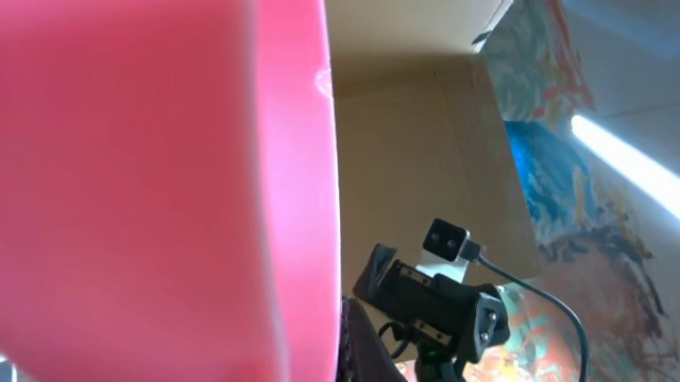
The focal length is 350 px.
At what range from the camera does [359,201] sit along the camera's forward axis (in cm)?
97.5

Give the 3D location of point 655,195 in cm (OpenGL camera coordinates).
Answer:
(167.5, -1.9, -181.8)

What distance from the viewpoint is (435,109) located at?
102.8 centimetres

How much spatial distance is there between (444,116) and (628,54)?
101.54 inches

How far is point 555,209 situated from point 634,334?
3.125ft

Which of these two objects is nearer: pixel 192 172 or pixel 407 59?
pixel 192 172

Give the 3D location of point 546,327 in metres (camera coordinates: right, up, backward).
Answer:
(1.327, -0.873, -2.202)

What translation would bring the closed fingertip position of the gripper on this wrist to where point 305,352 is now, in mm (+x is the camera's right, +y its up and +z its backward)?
(-6, 4, 32)

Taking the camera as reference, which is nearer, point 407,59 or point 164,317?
point 164,317

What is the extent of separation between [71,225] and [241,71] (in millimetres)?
42

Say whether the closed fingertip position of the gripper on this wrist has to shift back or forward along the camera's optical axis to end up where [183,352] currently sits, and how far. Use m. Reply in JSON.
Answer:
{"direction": "back", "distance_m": 0.031}

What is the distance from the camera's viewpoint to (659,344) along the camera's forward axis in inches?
89.22

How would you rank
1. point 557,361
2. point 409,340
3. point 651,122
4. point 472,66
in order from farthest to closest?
point 651,122 → point 557,361 → point 472,66 → point 409,340

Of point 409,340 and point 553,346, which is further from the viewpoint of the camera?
point 553,346

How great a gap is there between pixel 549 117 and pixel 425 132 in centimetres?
228.1

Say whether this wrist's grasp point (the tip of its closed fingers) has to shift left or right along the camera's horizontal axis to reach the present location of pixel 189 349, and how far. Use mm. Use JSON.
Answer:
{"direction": "left", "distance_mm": 27}

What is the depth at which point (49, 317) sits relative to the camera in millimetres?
64

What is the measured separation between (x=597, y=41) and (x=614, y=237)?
1.54 metres

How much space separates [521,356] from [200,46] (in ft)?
8.67

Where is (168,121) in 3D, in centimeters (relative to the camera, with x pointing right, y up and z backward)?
(-3.2, 1.3, -6.4)

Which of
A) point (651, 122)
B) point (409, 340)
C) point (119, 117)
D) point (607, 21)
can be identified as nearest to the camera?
point (119, 117)

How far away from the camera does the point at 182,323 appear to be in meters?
0.06

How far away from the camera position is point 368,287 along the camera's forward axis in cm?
34.2

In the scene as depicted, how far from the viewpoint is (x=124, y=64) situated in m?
0.06

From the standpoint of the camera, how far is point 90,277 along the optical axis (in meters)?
0.06

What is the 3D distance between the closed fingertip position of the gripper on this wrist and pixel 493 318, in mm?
270

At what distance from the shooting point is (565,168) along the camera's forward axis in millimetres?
2641
